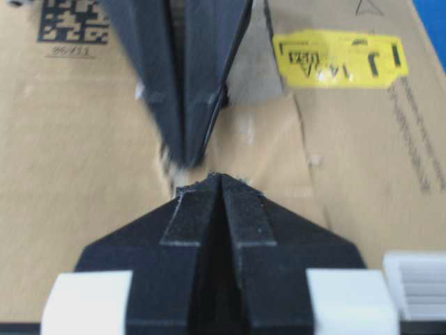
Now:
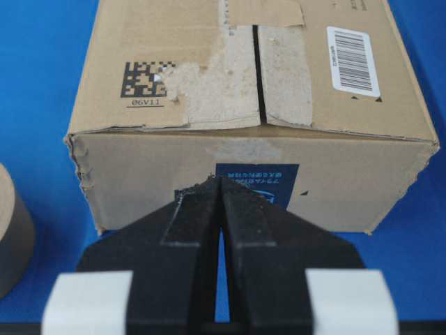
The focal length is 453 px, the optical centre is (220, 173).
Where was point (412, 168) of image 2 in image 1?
out of view
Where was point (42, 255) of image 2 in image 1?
out of view
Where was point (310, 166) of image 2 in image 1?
out of view
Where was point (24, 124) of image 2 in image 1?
out of view
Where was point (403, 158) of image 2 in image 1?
out of view
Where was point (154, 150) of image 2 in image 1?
out of view
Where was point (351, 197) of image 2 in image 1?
out of view
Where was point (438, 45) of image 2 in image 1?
out of view
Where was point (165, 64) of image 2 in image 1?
out of view
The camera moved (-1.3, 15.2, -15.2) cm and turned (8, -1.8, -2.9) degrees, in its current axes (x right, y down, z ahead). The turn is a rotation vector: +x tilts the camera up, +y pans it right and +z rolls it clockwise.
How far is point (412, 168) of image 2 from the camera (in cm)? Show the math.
Match in image 1: out of view, so can't triangulate
Estimated depth ≈ 27.2 cm
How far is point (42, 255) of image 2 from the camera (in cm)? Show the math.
Match in image 1: out of view, so can't triangulate
Estimated depth ≈ 30.8 cm
